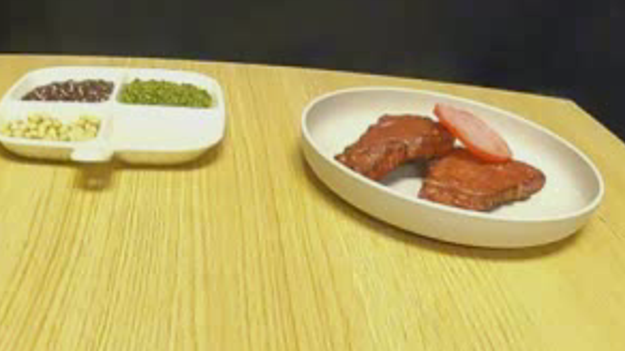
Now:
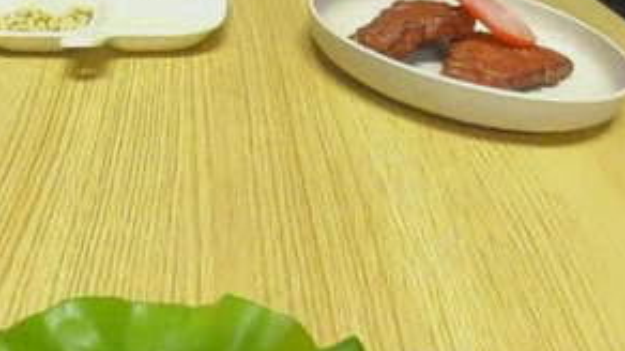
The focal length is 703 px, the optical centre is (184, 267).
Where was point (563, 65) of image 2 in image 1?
[536, 179]
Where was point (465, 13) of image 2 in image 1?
[445, 131]
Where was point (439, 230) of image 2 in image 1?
[410, 341]
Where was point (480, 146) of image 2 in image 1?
[452, 262]
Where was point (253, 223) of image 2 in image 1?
[244, 333]
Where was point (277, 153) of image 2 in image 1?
[267, 267]
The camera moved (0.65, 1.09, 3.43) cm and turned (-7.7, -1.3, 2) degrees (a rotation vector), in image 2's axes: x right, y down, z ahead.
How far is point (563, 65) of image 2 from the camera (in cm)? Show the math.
Same point in image 1: (536, 179)
Lens distortion: too large to triangulate
Depth by eye ≈ 37.1 cm
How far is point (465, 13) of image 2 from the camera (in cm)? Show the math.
Same point in image 1: (445, 131)
Lens distortion: too large to triangulate
Depth by eye ≈ 37.9 cm
